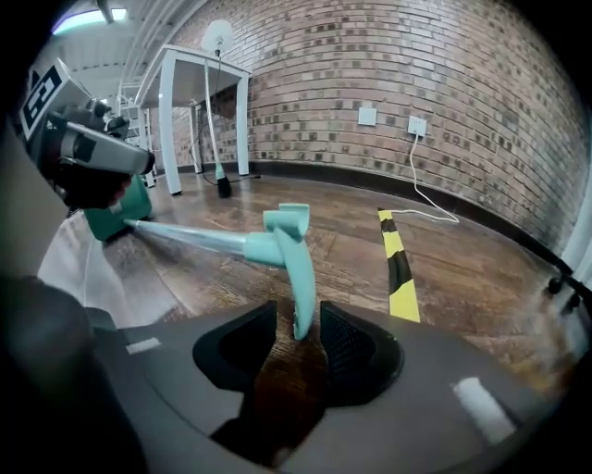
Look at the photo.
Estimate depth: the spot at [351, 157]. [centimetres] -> 67.4 cm
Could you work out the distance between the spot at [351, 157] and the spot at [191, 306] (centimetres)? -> 85.3 cm
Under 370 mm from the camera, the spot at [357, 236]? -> yep
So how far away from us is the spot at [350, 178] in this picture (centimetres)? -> 72.5 cm
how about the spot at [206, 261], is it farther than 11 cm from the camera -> yep
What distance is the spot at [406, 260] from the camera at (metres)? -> 0.227 m
